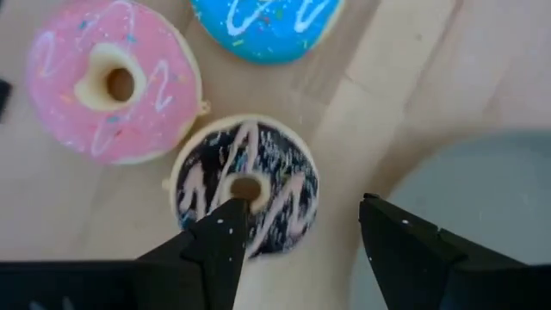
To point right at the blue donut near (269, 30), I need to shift 14 mm left and 65 mm up.
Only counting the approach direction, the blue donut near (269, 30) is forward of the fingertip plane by 51 mm.
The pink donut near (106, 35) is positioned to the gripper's left.
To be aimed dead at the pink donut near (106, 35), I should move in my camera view up.
